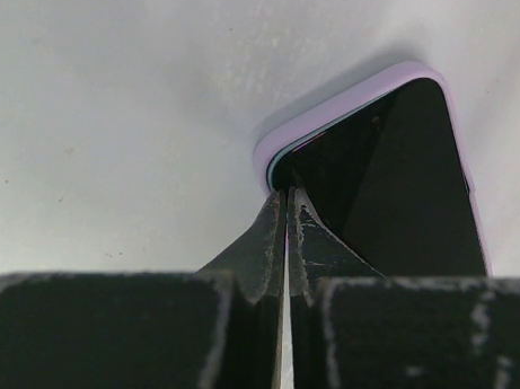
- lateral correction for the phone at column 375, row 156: Right
